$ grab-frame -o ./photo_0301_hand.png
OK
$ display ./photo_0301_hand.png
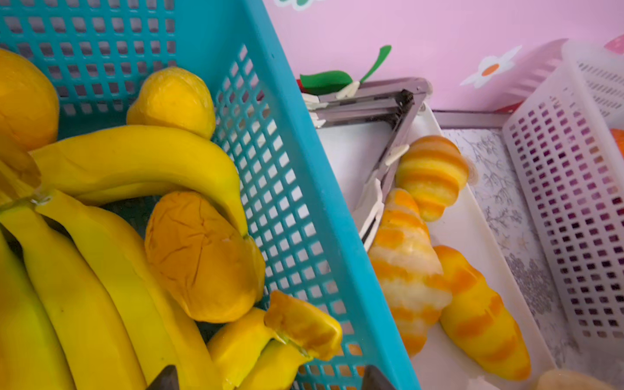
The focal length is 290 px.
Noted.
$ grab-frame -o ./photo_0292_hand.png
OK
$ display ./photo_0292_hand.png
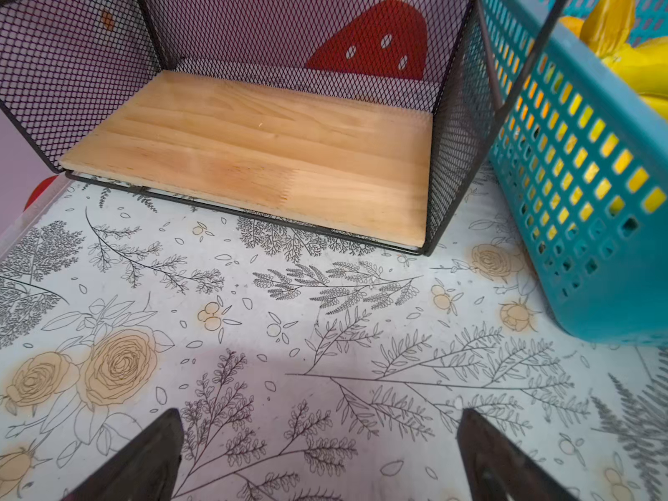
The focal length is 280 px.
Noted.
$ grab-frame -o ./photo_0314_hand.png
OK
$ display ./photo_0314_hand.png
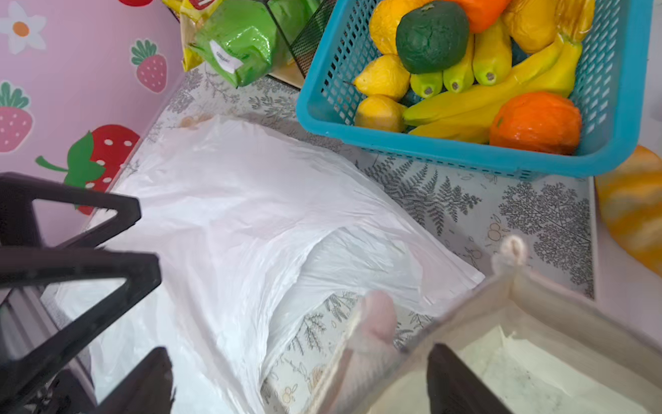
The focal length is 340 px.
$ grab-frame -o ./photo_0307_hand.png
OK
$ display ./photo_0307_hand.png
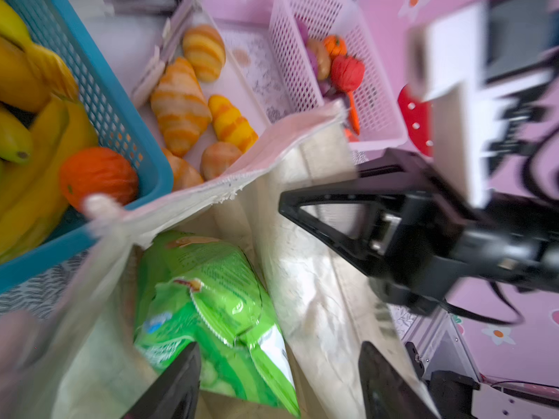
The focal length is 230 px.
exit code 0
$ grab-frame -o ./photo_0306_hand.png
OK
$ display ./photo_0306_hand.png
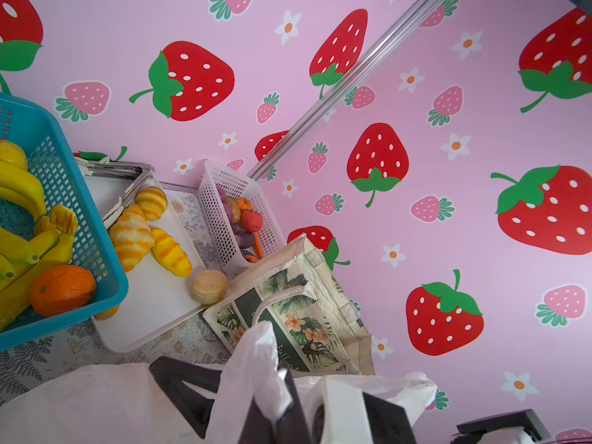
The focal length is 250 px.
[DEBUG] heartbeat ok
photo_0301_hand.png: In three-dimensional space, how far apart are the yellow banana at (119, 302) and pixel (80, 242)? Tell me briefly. ~3.8 centimetres
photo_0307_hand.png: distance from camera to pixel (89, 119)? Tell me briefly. Maybe 27.1 centimetres.
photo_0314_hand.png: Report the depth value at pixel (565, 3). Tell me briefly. Looks like 28.4 centimetres.
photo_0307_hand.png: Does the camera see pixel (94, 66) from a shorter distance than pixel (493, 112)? No
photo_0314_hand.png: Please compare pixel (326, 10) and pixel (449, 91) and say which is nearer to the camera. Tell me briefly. Going with pixel (449, 91).
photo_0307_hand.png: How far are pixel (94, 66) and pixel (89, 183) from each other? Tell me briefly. Somewhere around 10.4 centimetres.
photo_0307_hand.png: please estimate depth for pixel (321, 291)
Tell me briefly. It's roughly 18.0 centimetres from the lens.
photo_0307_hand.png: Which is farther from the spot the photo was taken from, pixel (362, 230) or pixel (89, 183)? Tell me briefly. Pixel (89, 183) is deeper.
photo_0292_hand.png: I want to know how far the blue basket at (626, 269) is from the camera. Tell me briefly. The camera is 12.5 centimetres from the blue basket at (626, 269).
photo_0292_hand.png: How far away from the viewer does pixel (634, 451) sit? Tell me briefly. Estimated at 13.9 centimetres.
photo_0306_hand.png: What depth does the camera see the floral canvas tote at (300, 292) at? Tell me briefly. Its depth is about 44.7 centimetres.
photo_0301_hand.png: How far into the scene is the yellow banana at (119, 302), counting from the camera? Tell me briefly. Roughly 14.7 centimetres from the viewpoint.
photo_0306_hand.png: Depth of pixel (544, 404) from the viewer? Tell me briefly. It's about 59.1 centimetres away.
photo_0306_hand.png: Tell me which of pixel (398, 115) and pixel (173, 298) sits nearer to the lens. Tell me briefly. Pixel (173, 298) is closer to the camera.
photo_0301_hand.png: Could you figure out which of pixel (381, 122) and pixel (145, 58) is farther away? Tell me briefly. Looks like pixel (381, 122).
